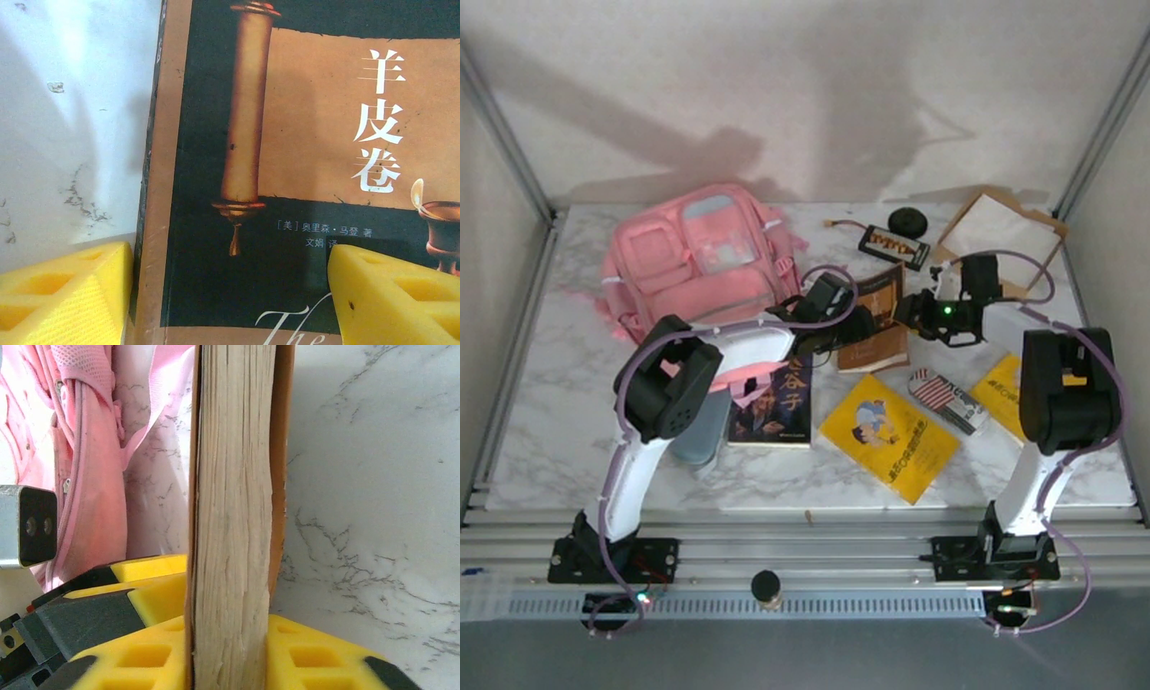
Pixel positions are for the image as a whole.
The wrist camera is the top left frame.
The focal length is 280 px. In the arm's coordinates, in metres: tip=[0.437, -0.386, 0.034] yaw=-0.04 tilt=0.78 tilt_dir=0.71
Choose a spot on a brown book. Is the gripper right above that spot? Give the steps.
Brown book: at (302, 144)
Where the gripper would land: (232, 259)
Error right in the picture ≈ 0.018 m
Error up in the picture ≈ 0.039 m
Picture right, in the arm's axes = (cos(yaw), sin(yaw)) = (cos(-0.04), sin(-0.04)) = (0.999, -0.040)
Picture up, in the arm's axes = (-sin(yaw), cos(yaw)) = (0.040, 0.999)
Move = error right · picture right + error up · picture up = 0.018 · (0.999, -0.040) + 0.039 · (0.040, 0.999) = (0.020, 0.038) m
New position = tip + move = (0.437, -0.386) + (0.020, 0.038) = (0.457, -0.348) m
Distance to move = √(0.020² + 0.038²) = 0.043 m
Lined up (within 0.02 m)? 0.043 ≥ 0.02, so no
